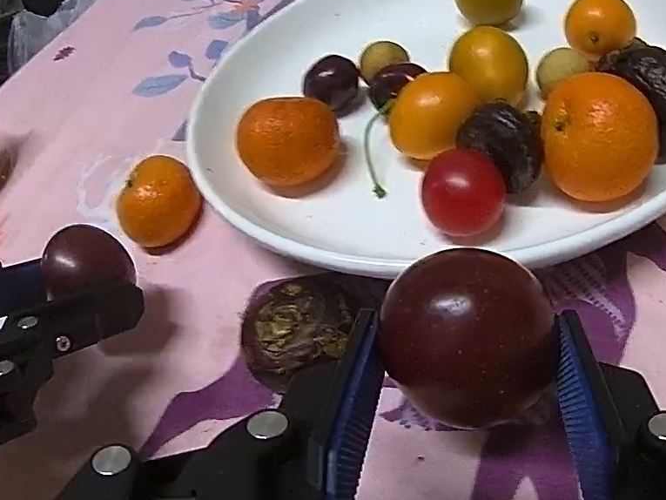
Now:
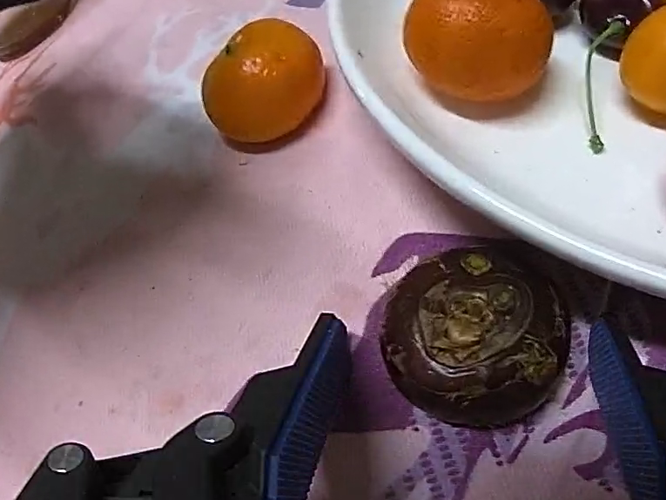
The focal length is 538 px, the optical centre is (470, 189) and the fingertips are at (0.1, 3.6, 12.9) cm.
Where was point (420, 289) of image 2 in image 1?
[256, 310]
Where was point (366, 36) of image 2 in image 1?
[213, 155]
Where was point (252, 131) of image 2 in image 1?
[155, 239]
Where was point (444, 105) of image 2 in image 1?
[274, 192]
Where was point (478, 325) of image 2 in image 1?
[290, 323]
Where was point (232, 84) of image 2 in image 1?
[135, 207]
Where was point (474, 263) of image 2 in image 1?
[290, 289]
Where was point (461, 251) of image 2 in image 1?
[284, 284]
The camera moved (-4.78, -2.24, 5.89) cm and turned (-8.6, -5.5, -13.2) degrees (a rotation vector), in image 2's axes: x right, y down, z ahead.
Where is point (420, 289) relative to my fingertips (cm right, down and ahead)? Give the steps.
Same point in image 1: (256, 310)
Lens distortion: too large to triangulate
Depth ≈ 11.5 cm
Right of the camera = (x - centre x) * depth / focal length = (420 - 470) * 11.5 / 538 = -1.1 cm
Down from the camera = (y - centre y) * depth / focal length = (289 - 189) * 11.5 / 538 = 2.1 cm
From the fingertips = (right, down, depth) - fingertips = (-1.1, 2.1, 11.5) - (0.1, 3.6, 12.9) = (-1.2, -1.5, -1.4) cm
Would the fingertips close on that exact spot? maybe
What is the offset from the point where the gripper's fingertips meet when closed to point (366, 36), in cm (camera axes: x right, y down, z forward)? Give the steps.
Same point in image 1: (213, 155)
Lens distortion: too large to triangulate
Depth ≈ 15.6 cm
Right of the camera ≈ -3.1 cm
Down from the camera ≈ -4.6 cm
From the fingertips = (right, down, depth) - fingertips = (-3.1, -4.6, 15.6) - (0.1, 3.6, 12.9) = (-3.2, -8.2, 2.7) cm
Would the fingertips close on that exact spot? no
